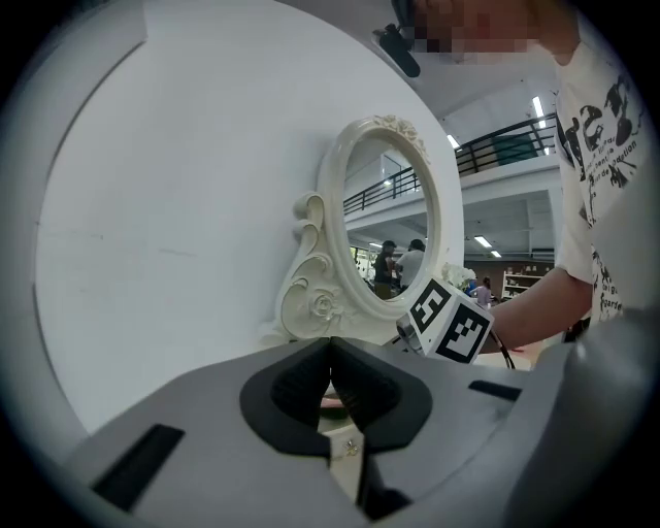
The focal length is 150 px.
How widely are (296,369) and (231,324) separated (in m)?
0.327

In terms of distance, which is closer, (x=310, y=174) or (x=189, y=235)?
(x=189, y=235)

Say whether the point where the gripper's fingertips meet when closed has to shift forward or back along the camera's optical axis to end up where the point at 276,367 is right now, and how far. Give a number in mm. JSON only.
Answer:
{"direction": "back", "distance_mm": 49}

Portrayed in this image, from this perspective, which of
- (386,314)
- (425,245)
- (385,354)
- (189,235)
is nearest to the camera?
(385,354)

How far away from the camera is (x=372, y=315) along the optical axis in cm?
40.3

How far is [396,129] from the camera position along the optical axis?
43.4 cm

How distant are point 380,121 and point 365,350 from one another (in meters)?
0.623

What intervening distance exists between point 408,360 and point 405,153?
732 millimetres

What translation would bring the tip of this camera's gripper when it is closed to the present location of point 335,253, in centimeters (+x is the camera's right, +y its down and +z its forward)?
(0.5, -7.5, 23.1)

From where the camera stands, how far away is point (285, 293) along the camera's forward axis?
0.984 ft

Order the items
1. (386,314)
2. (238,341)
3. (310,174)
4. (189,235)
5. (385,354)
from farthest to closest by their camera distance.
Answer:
1. (386,314)
2. (310,174)
3. (238,341)
4. (189,235)
5. (385,354)

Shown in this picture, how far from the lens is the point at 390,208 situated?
533 millimetres

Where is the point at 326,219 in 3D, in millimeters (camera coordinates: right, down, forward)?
(-8, -95, 330)

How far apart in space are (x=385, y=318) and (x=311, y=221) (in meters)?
0.333

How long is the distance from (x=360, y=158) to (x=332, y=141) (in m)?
0.115

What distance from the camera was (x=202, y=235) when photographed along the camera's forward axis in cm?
27.8

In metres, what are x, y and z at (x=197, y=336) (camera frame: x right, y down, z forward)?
(-0.301, 0.168, 0.272)

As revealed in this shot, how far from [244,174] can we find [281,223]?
0.475 ft

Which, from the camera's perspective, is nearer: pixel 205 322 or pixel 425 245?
pixel 205 322

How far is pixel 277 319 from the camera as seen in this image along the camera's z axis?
11.79 inches

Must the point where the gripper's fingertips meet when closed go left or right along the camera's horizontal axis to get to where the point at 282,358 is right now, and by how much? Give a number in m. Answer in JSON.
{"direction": "left", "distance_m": 0.032}

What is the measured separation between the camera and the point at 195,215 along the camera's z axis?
268mm

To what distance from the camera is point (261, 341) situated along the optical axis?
0.288m

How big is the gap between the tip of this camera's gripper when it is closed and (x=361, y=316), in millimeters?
309

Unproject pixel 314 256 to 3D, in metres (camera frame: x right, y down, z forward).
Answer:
(-0.033, -0.014, 0.326)

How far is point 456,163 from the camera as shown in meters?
0.829

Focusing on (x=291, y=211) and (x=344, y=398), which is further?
(x=291, y=211)
